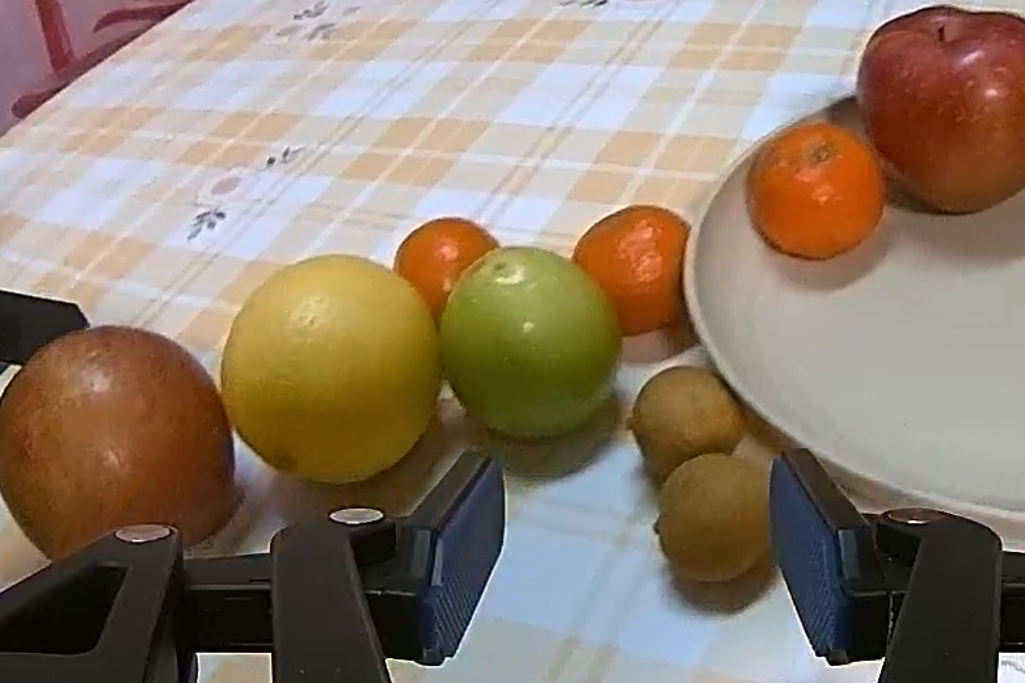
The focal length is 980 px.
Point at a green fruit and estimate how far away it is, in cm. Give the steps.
Position in the image: (528, 338)
Opposite edges: (530, 247), (530, 442)
Size in the image = 442 - 247 = 195 px
Actual size ≈ 4.8 cm
Distance from the camera = focal length * actual size / size in the image = 980 * 4.8 / 195 = 24.1 cm
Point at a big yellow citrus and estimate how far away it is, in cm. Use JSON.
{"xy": [329, 365], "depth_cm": 22.0}
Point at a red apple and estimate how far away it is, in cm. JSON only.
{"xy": [956, 108], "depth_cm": 25.4}
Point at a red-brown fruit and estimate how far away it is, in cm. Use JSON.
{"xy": [113, 455], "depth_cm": 20.0}
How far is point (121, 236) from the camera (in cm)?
37.3
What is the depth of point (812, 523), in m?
0.110
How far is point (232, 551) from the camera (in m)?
0.229
